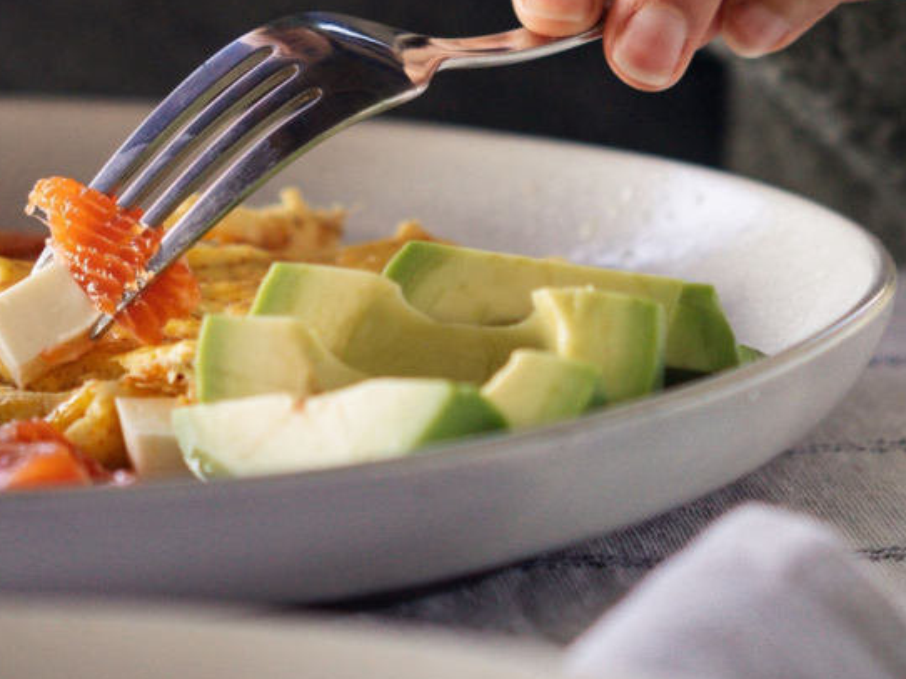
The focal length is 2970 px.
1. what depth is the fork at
0.486 metres
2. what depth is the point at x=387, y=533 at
0.370 metres
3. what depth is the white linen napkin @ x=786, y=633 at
0.342 metres
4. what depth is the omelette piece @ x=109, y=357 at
0.468 metres
